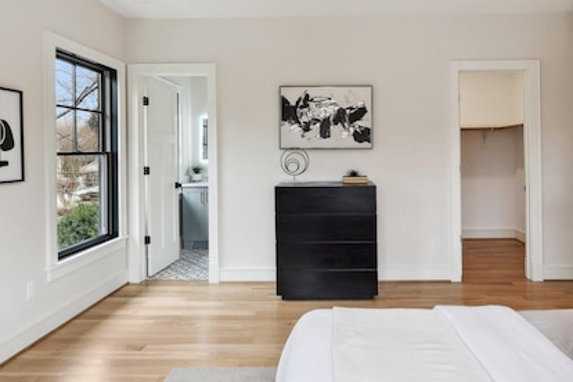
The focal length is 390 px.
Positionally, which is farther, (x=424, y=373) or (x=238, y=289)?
(x=238, y=289)

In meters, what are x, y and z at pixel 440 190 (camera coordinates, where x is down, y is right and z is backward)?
(-0.01, 1.53, -3.68)

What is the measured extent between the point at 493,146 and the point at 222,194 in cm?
386

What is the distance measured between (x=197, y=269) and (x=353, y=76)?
2.70 meters

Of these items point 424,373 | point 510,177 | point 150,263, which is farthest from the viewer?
point 510,177

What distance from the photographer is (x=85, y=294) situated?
3.51 metres

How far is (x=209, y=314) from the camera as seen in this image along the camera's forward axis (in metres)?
3.30

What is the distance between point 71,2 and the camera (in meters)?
3.15

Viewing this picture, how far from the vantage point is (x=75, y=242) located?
353 centimetres

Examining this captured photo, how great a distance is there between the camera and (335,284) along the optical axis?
11.5 feet

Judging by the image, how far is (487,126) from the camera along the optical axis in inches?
195

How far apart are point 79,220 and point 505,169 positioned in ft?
17.0

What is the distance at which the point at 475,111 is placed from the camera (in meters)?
5.05

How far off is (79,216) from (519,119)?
516cm

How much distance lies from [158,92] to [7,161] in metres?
1.85

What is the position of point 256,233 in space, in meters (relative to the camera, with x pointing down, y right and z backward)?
(0.40, -0.27, -3.97)

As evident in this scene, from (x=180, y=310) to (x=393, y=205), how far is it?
6.97 ft

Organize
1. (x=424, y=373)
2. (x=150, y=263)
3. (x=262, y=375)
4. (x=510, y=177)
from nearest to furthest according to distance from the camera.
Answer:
1. (x=424, y=373)
2. (x=262, y=375)
3. (x=150, y=263)
4. (x=510, y=177)

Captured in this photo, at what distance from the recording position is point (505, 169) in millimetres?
5191

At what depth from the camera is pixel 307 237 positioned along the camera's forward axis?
11.5ft

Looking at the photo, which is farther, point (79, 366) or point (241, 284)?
point (241, 284)

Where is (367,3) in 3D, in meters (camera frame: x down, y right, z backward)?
(-1.70, 0.74, -3.27)

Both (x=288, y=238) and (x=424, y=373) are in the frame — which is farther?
(x=288, y=238)
